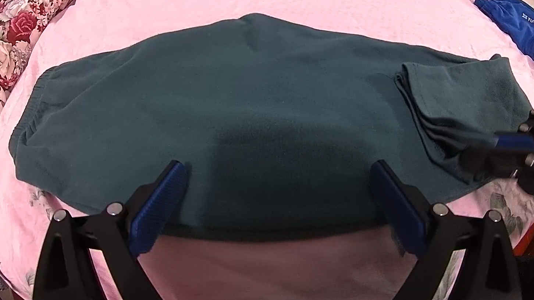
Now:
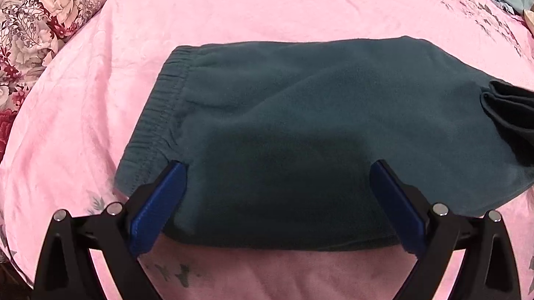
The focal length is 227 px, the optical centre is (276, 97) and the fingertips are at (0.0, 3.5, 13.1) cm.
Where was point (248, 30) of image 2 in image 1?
[130, 39]
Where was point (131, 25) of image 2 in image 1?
[51, 63]
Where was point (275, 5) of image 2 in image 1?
[153, 12]
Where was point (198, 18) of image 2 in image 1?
[96, 40]
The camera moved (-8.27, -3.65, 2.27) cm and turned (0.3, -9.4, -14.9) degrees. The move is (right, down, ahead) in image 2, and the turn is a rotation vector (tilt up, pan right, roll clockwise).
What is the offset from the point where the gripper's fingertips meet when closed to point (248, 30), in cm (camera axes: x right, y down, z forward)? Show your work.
In image 1: (130, 39)
Lens distortion: too large to triangulate
Depth by eye ≈ 21.4 cm
Right of the camera ≈ -2.7 cm
Down from the camera ≈ -6.6 cm
Offset = (right, down, depth) - fingertips = (-2.7, -6.6, 21.4) - (0.0, 3.5, 13.1) = (-2.7, -10.1, 8.3) cm
Would closing now pinch that exact spot? no
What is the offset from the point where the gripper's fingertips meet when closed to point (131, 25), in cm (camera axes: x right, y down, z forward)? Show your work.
In image 1: (51, 63)
Lens distortion: too large to triangulate
Depth by eye ≈ 21.0 cm
Right of the camera ≈ -16.6 cm
Down from the camera ≈ -8.1 cm
Offset = (right, down, depth) - fingertips = (-16.6, -8.1, 21.0) - (0.0, 3.5, 13.1) = (-16.6, -11.6, 7.9) cm
Would closing now pinch that exact spot? no
